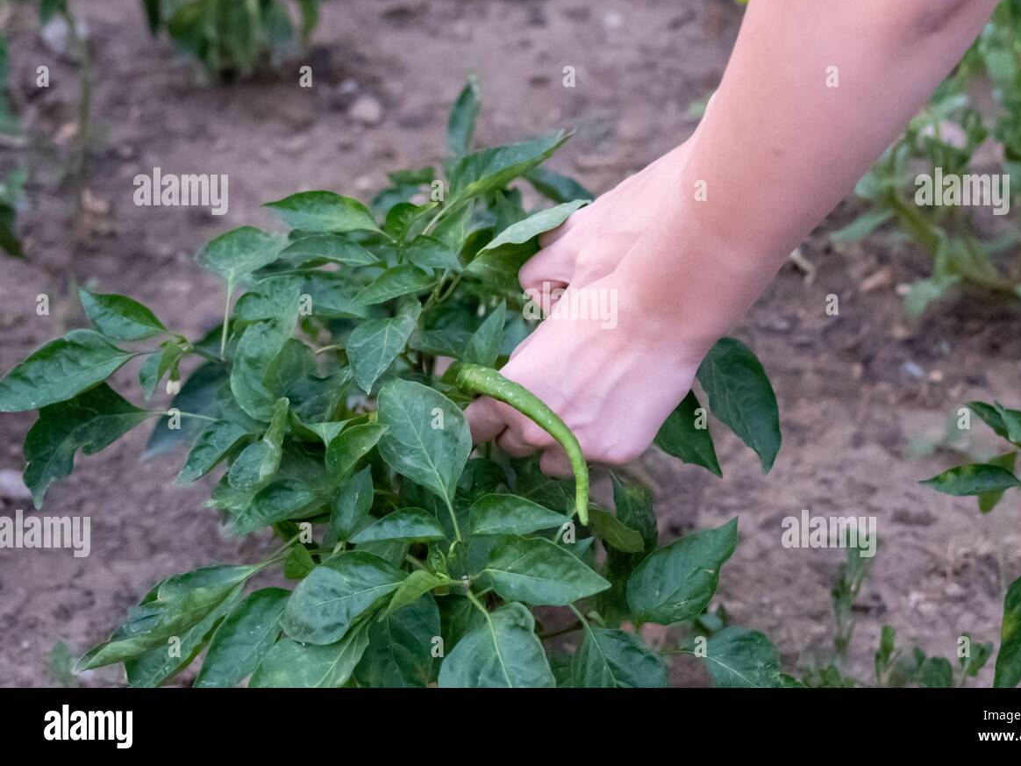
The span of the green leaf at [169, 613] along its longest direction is 4.4 in.
